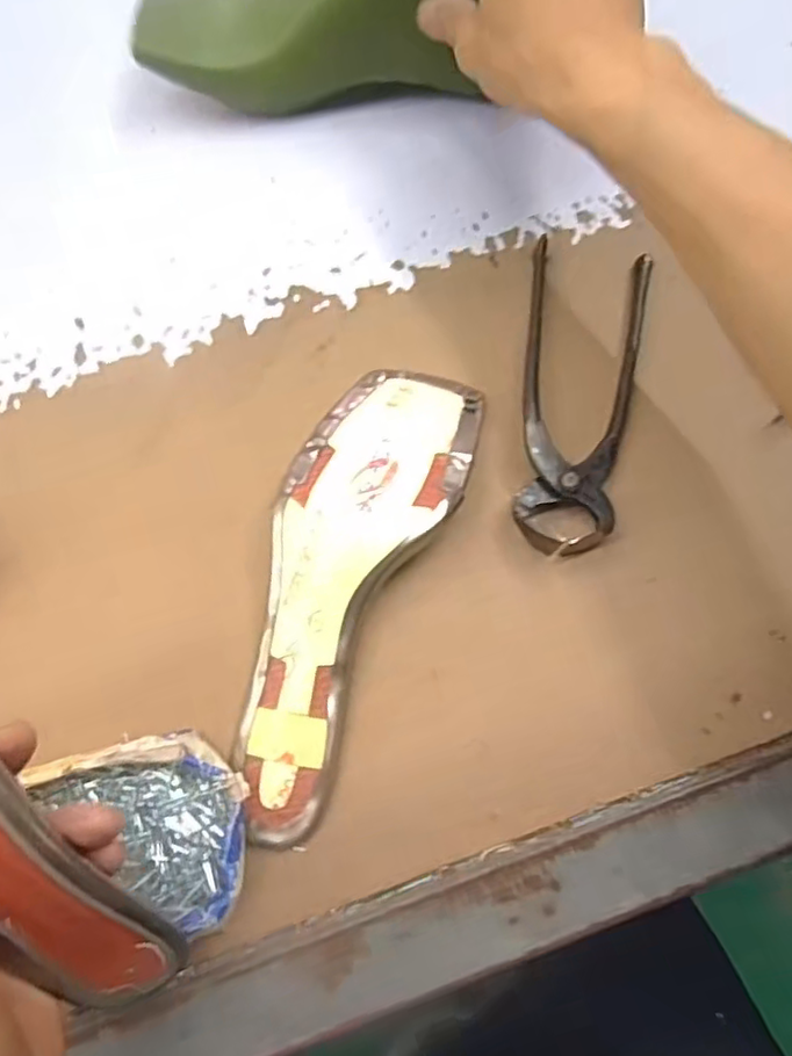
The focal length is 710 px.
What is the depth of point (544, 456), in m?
0.344
